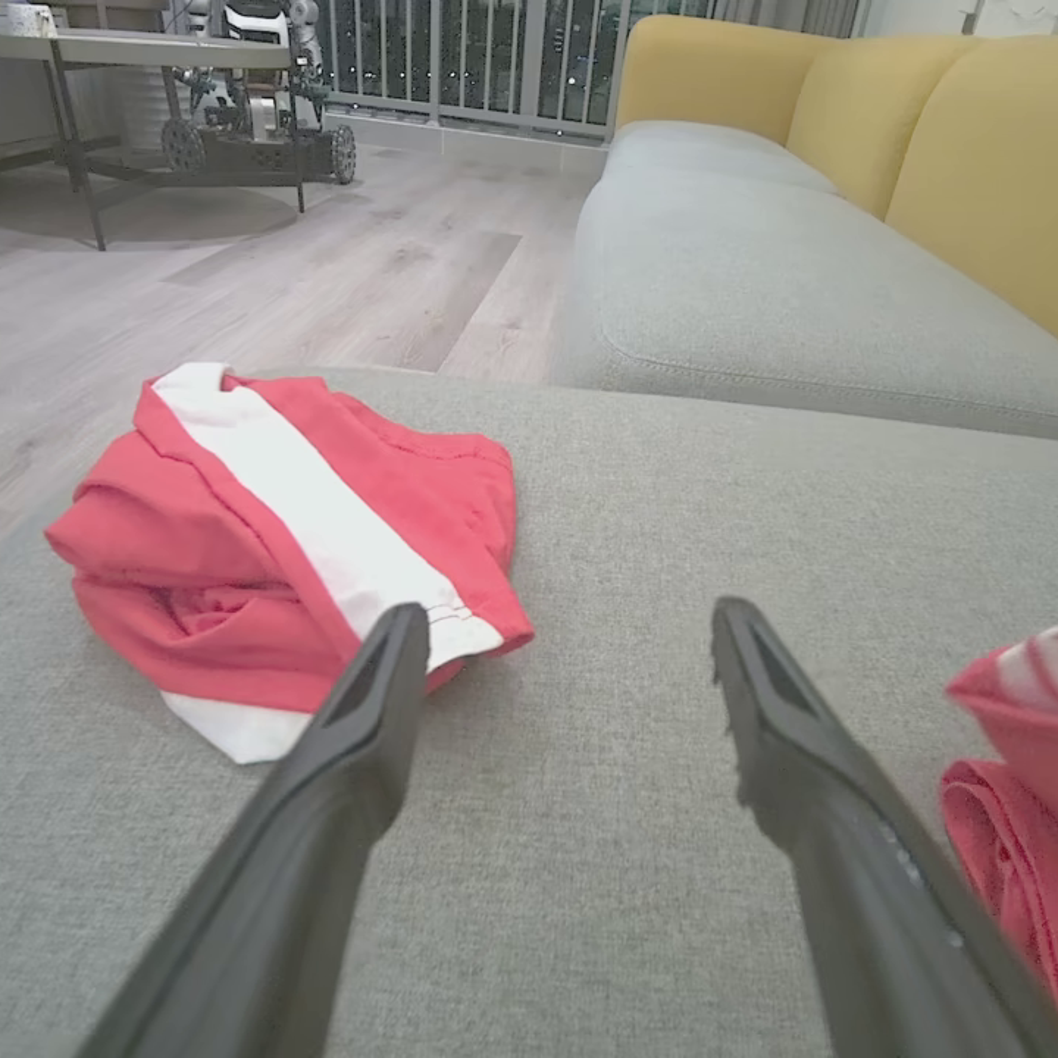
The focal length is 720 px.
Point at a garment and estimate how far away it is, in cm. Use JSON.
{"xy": [275, 516], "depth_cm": 23.7}
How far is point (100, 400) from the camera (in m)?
1.182
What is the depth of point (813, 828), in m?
0.072
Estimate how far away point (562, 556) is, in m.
0.308
